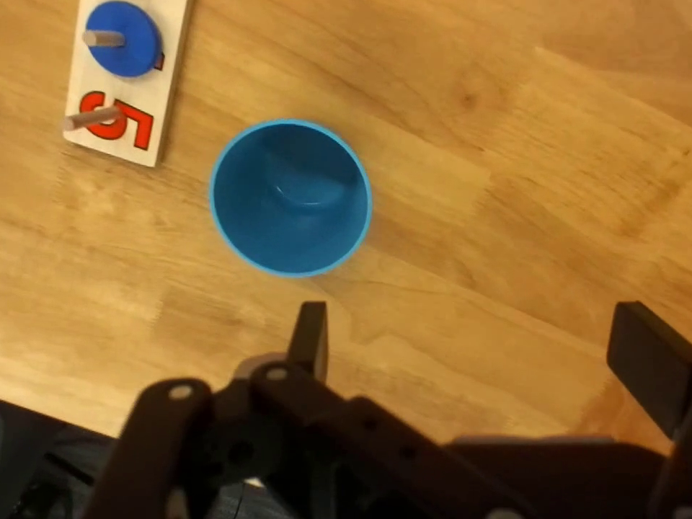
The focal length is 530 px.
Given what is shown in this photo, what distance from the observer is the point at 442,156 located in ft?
1.074

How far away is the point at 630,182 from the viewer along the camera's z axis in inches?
12.86

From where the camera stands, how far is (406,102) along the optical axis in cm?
31.7

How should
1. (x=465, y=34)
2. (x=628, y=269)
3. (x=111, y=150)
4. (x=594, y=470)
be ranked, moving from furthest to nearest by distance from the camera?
(x=628, y=269)
(x=111, y=150)
(x=465, y=34)
(x=594, y=470)

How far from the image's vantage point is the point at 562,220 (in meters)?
0.338

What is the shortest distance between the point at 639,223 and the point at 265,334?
265 mm

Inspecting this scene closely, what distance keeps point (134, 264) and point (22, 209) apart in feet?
0.249

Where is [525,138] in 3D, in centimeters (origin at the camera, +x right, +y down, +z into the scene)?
(11.1, -7.4, 32.0)

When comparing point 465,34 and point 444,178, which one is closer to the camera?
point 465,34

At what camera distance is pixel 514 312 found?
1.196 ft

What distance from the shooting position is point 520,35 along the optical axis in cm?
29.9

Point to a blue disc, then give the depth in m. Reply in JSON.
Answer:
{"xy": [135, 50], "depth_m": 0.297}

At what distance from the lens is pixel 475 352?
37.8cm

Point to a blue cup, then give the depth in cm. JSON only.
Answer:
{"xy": [290, 202], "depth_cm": 34.2}

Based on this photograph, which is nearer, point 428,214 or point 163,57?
point 163,57

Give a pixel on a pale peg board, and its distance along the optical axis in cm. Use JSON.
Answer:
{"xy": [124, 84], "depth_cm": 31.2}

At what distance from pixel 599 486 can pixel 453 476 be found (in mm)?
27

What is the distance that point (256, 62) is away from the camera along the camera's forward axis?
0.314 metres

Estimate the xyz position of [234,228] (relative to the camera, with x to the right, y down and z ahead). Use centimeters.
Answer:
(-5.8, -1.6, 28.0)

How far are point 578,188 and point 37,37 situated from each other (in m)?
0.336
